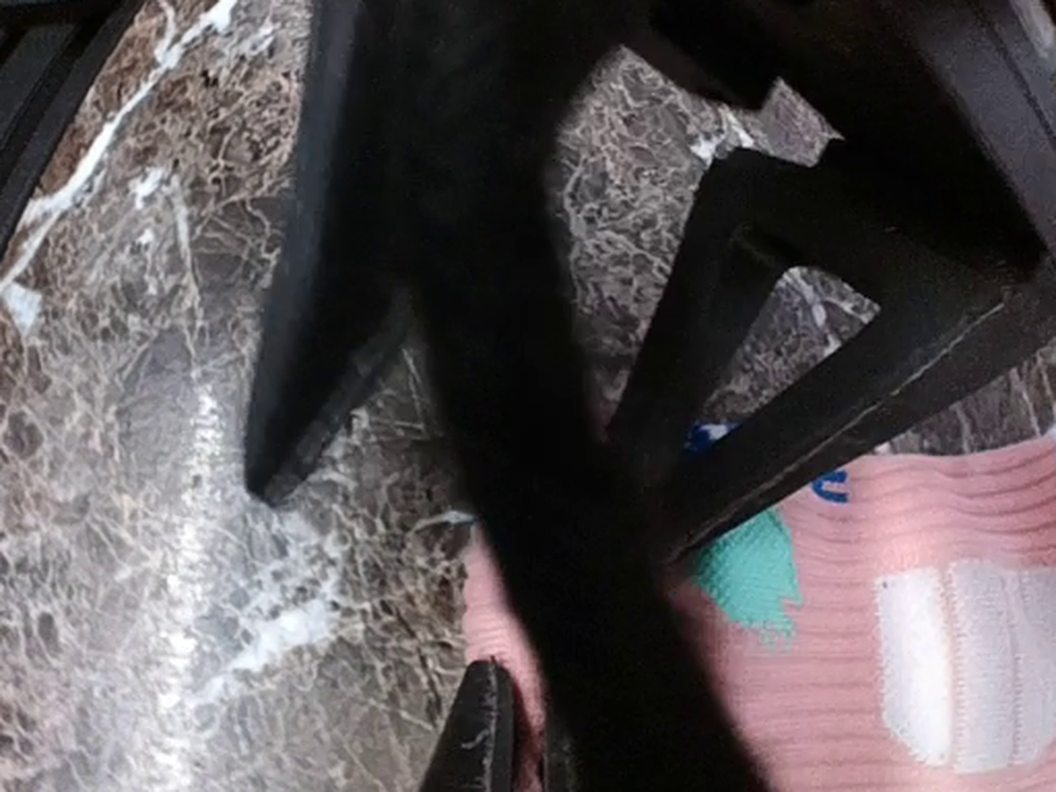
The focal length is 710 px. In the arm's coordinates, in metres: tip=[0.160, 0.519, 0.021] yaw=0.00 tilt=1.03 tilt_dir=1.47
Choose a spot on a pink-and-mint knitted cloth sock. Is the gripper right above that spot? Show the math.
Pink-and-mint knitted cloth sock: pixel (945, 640)
Going straight down, the gripper lands at: (527, 691)
Gap right in the image ≈ 0.083 m
Gap up in the image ≈ 0.003 m
Image right, in the arm's axes = (cos(yaw), sin(yaw)) = (cos(0.00), sin(0.00)) = (1.000, 0.000)
Image up, in the arm's axes = (-sin(yaw), cos(yaw)) = (0.000, 1.000)
Move = gap right × image right + gap up × image up = 0.083 × (1.000, 0.000) + 0.003 × (0.000, 1.000) = (0.083, 0.003) m
New position = tip + move = (0.160, 0.519) + (0.083, 0.003) = (0.243, 0.522) m
Distance to move = √(0.083² + 0.003²) = 0.083 m
Lined up (within 0.02 m)? 0.083 ≥ 0.02, so no
